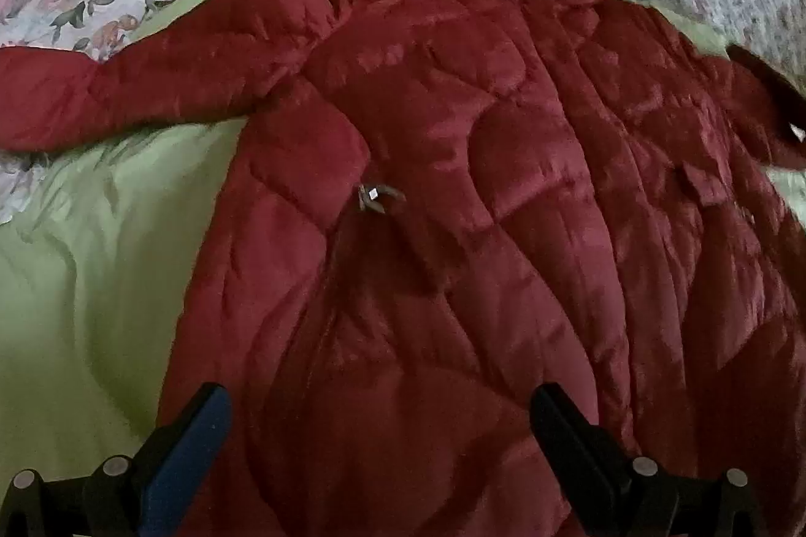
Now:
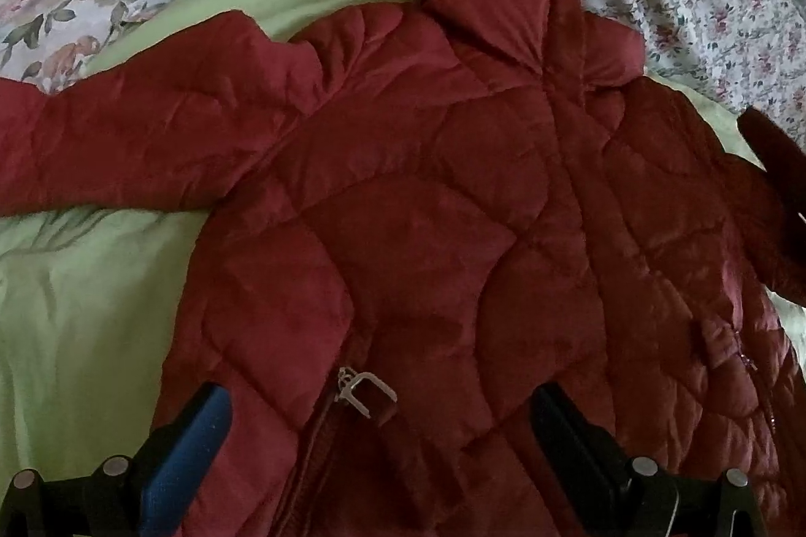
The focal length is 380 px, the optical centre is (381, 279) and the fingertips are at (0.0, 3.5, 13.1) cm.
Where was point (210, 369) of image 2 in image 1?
[255, 192]
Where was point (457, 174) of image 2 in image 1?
[446, 61]
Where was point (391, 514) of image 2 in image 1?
[407, 286]
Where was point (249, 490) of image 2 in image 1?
[283, 275]
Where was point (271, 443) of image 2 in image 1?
[304, 243]
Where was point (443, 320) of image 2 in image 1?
[441, 150]
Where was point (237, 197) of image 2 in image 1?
[274, 96]
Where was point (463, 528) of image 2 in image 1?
[473, 293]
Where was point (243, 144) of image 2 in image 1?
[276, 59]
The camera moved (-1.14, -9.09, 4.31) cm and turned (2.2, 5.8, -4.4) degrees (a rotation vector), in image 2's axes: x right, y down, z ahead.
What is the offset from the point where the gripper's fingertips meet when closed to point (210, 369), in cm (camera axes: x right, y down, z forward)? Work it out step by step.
Match in image 1: (255, 192)
Lens distortion: too large to triangulate
Depth by eye: about 15.8 cm
Right of the camera: about -7.8 cm
Down from the camera: about 4.2 cm
From the fingertips = (right, down, depth) - fingertips = (-7.8, 4.2, 15.8) - (0.0, 3.5, 13.1) = (-7.8, 0.7, 2.7) cm
Between the fingers? no
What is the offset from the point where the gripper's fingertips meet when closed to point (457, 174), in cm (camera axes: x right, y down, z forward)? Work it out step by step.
Match in image 1: (446, 61)
Lens distortion: too large to triangulate
Depth by eye: about 22.5 cm
Right of the camera: about 4.7 cm
Down from the camera: about -6.5 cm
From the fingertips = (right, down, depth) - fingertips = (4.7, -6.5, 22.5) - (0.0, 3.5, 13.1) = (4.7, -10.0, 9.4) cm
Between the fingers? no
